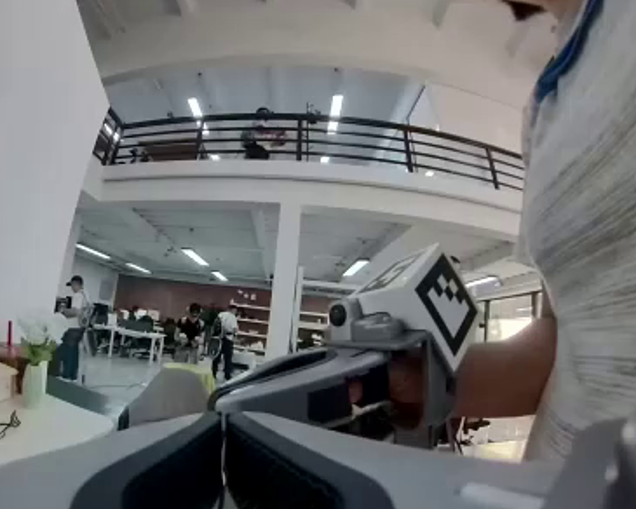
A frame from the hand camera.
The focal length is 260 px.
From the spot at pixel [441, 128], how far is the spot at pixel [354, 312] (m)?
The actual distance between the spot at pixel [441, 128] and the spot at pixel [354, 312] is close to 4.71 m.
From the spot at pixel [60, 206], how far is the spot at pixel [398, 149] (m)?
The actual distance between the spot at pixel [60, 206] and the spot at pixel [398, 149] is close to 3.57 m.
From the spot at pixel [131, 326], how far is the spot at pixel [131, 281] (m)?
The actual distance between the spot at pixel [131, 326] and the spot at pixel [131, 281] is close to 0.91 m.
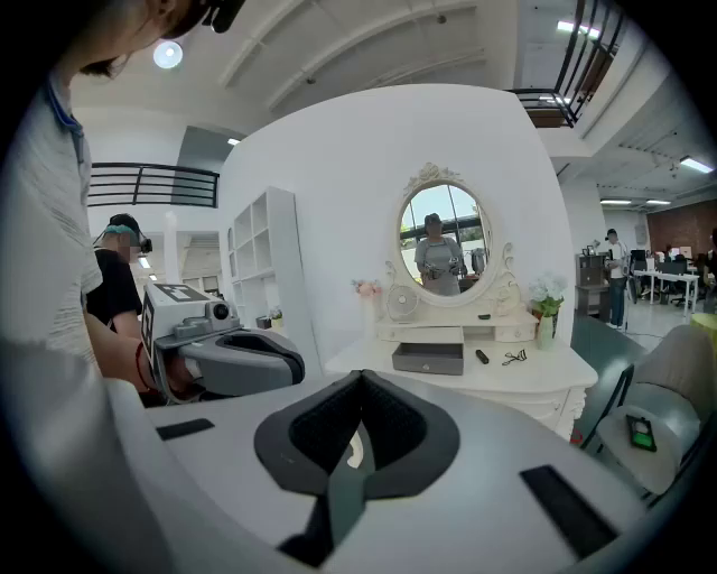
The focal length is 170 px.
From the spot at pixel [390, 246], how far is the spot at pixel [327, 340] (m)?
The actual distance between the spot at pixel [390, 246] and the spot at pixel [327, 340] is close to 0.88 m.
From the spot at pixel [387, 150], how far is the spot at pixel [230, 227] (m)?
The actual distance between the spot at pixel [387, 150] and the spot at pixel [230, 227] is close to 1.78 m.
From the spot at pixel [394, 354], how far is the spot at pixel [477, 149] (m)?
The actual distance between the spot at pixel [394, 354] and the spot at pixel [477, 149] is close to 1.01 m.
